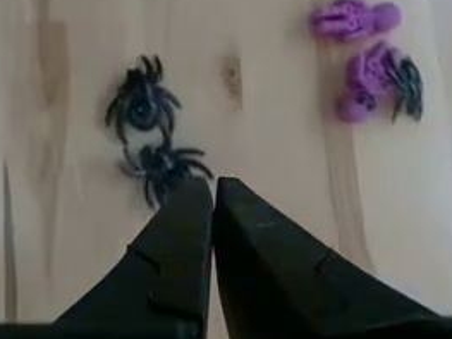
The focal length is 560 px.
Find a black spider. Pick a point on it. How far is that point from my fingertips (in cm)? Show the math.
Where the fingertips would meet: at (225, 211), depth: about 10.9 cm
Black spider: at (141, 109), depth: about 20.0 cm
Ahead = object depth - fingertip depth = 20.0 - 10.9 = 9.1 cm
Right of the fingertips: about -2.1 cm
Down from the fingertips: about -2.1 cm
Distance = sqrt(ahead^2 + right^2 + down^2) = sqrt(9.1^2 + (-2.1)^2 + (-2.1)^2) = 9.6 cm
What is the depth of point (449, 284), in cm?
21.4
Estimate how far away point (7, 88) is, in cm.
19.4
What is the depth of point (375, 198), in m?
0.214
